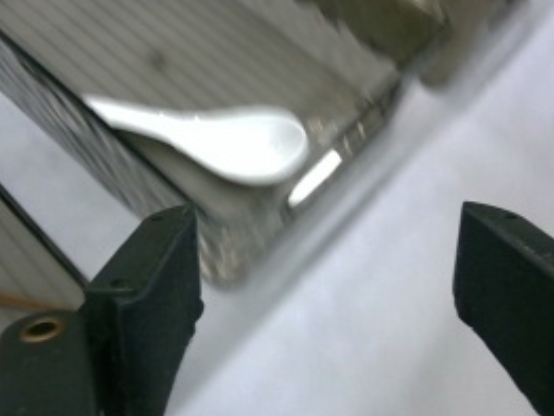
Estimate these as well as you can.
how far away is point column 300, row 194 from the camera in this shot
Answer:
19.9cm
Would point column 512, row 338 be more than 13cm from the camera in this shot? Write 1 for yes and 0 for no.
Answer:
0
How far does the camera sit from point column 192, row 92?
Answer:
26.8cm
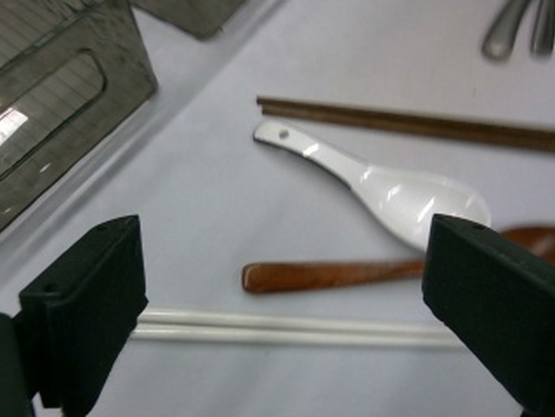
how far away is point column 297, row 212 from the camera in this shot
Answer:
21.2cm
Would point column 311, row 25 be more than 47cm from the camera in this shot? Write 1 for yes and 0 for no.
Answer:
0
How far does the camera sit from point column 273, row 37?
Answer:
26.3cm
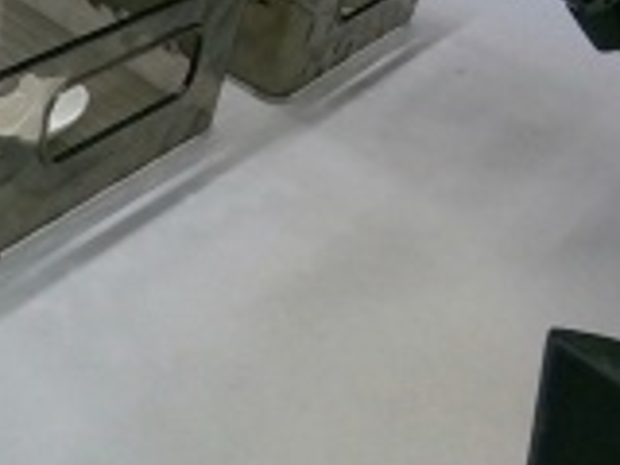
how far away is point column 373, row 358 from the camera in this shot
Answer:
30.6cm
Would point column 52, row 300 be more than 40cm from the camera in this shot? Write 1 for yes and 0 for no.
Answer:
0
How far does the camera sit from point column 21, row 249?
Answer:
29.1cm
